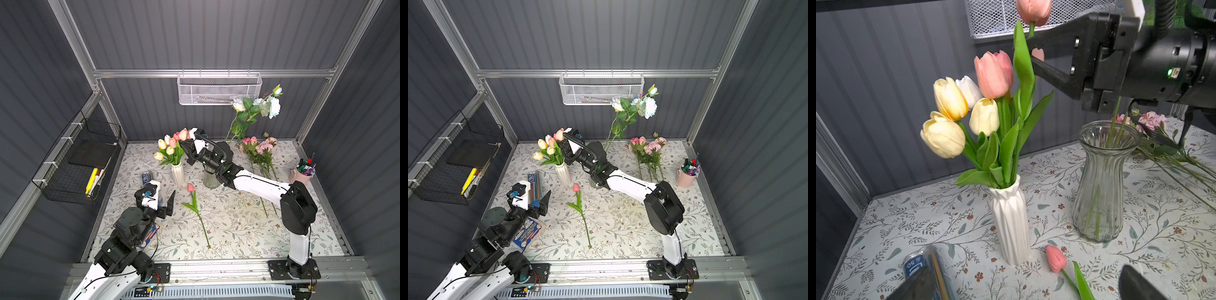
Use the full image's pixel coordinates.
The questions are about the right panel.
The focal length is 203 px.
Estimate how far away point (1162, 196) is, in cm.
49.9
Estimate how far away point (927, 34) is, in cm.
47.3
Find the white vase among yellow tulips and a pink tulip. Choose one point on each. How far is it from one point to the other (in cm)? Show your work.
White vase among yellow tulips: pixel (1011, 227), depth ≈ 33.8 cm
Pink tulip: pixel (1034, 1), depth ≈ 18.2 cm
Gap across the image ≈ 24.0 cm
Depth gap = 33.8 - 18.2 = 15.6 cm
Distance = sqrt(gap across the image^2 + depth gap^2) = sqrt(24.0^2 + 15.6^2) = 28.6 cm
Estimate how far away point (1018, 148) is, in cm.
28.8
